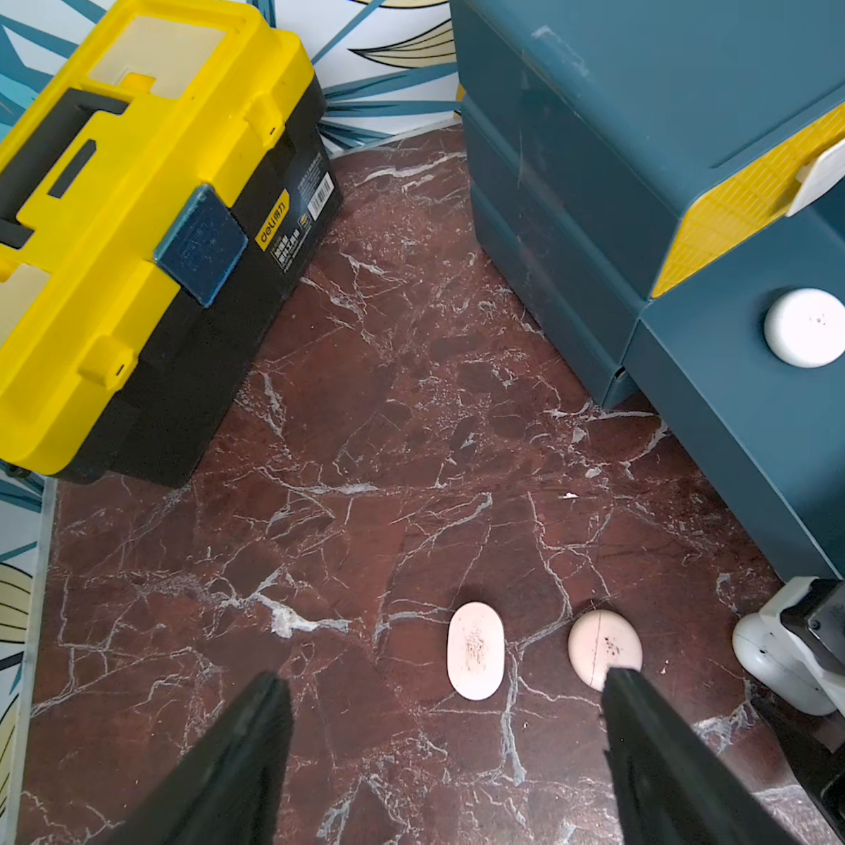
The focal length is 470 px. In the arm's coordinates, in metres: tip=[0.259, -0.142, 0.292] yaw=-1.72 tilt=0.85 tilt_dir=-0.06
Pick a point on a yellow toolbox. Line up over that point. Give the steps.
Yellow toolbox: pixel (67, 324)
Spot straight below the gripper: (480, 637)
Error right in the picture ≈ -0.246 m
Error up in the picture ≈ 0.169 m
Picture right, in the arm's axes = (cos(yaw), sin(yaw)) = (cos(-1.72), sin(-1.72)) = (-0.149, -0.989)
Picture up, in the arm's axes = (-sin(yaw), cos(yaw)) = (0.989, -0.149)
Move = error right × picture right + error up × picture up = -0.246 × (-0.149, -0.989) + 0.169 × (0.989, -0.149) = (0.204, 0.218) m
Target = tip + move = (0.259, -0.142) + (0.204, 0.218) = (0.463, 0.076) m
Length of the move = √(0.204² + 0.218²) = 0.299 m
Lined up before the move (within 0.02 m)? 0.299 ≥ 0.02, so no
